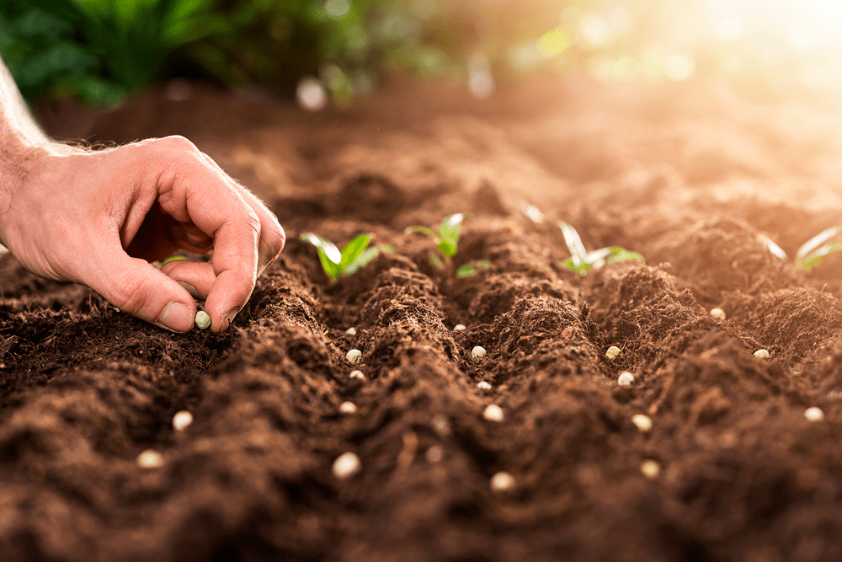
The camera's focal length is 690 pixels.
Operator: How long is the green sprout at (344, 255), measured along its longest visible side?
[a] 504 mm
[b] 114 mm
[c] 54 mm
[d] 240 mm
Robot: c
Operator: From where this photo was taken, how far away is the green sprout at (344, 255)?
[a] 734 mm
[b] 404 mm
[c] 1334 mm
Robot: b
